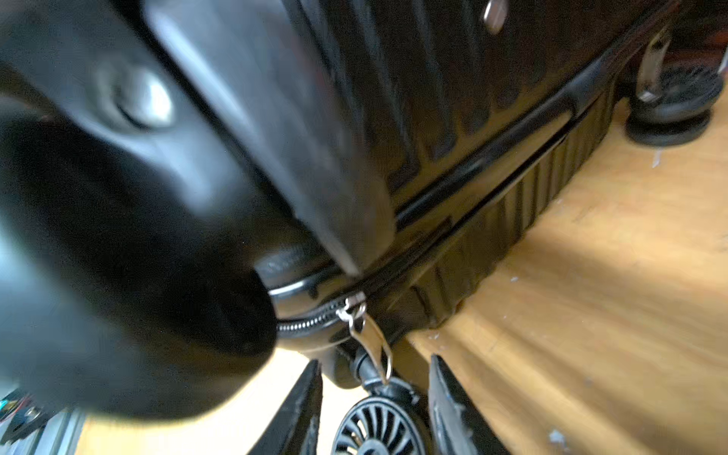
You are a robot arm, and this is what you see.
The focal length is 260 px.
Estimate the camera's range to the spot at 466,416. Measure in m. Roughly is fine.
About 0.07 metres.
How far off is the spot at 420,77 from whoever took this picture, in m? Roughly is fine.
About 0.09 metres.
Where along the depth axis is the spot at 391,96, counting from the camera, in m? Roughly is fine.
About 0.08 metres.
the depth at the spot at 586,64, in m? Roughly is fine.
About 0.13 metres.
